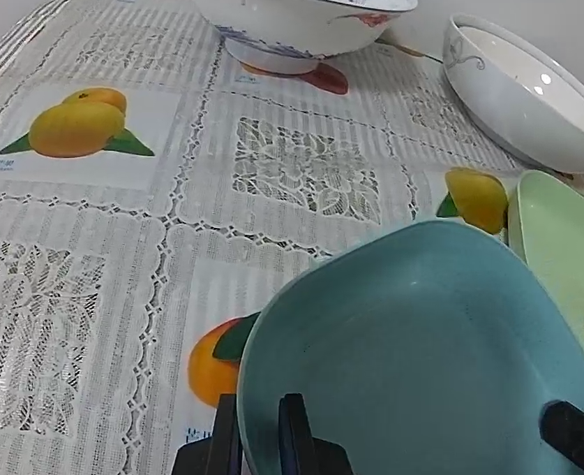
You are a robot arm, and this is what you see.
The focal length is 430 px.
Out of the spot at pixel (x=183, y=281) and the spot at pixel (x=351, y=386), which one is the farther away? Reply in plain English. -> The spot at pixel (x=183, y=281), I'd say.
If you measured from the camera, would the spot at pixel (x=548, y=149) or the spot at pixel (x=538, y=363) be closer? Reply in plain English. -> Should be the spot at pixel (x=538, y=363).
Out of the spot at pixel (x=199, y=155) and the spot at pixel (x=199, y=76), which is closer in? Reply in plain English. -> It's the spot at pixel (x=199, y=155).
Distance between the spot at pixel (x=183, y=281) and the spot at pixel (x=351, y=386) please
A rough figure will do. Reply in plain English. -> Close to 8 cm.
